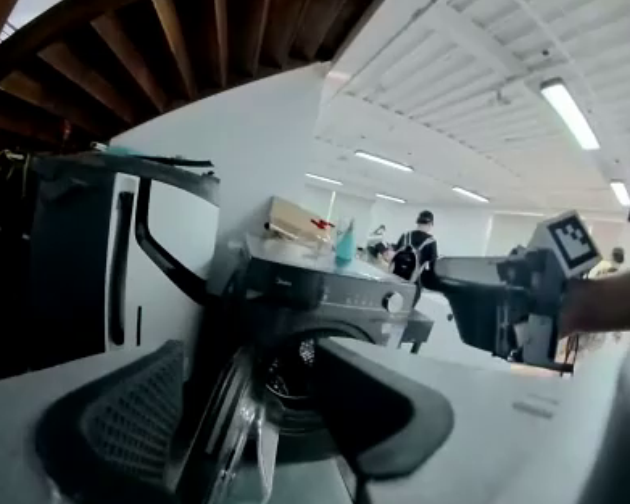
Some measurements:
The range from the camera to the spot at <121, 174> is 553 mm.
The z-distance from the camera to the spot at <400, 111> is 2989 mm.
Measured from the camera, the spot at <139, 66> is 920 mm away.
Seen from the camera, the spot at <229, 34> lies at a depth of 1162 mm.
